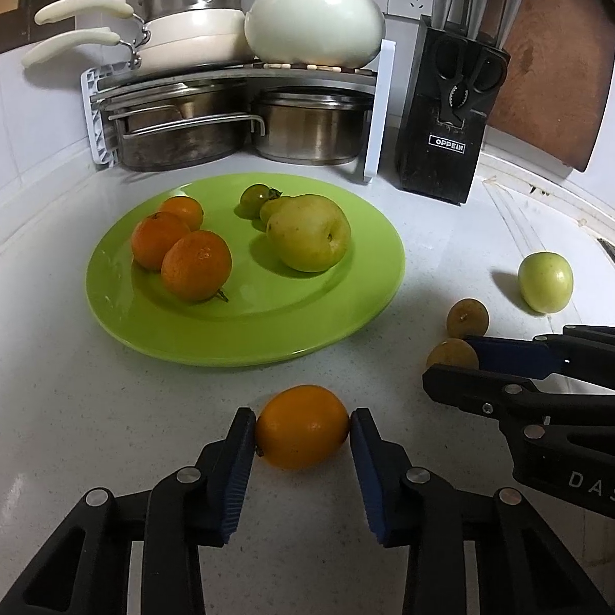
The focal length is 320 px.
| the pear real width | 5.0 cm |
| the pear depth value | 17.2 cm |
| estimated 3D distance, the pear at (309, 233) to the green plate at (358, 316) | 5.5 cm |
